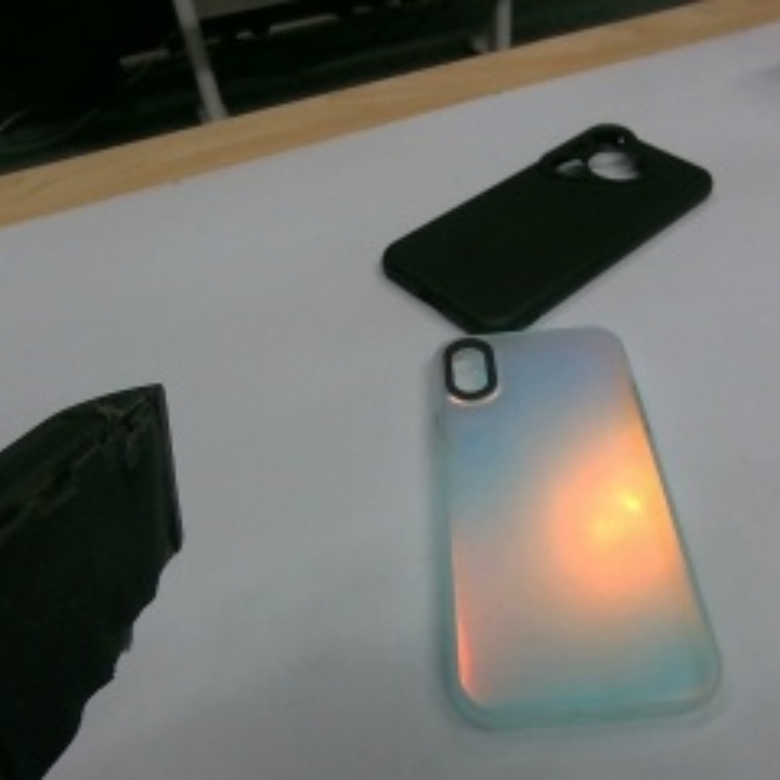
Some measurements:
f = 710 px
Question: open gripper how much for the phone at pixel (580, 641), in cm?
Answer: ~7.4 centimeters.

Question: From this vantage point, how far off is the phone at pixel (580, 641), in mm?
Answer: ~205 millimeters.

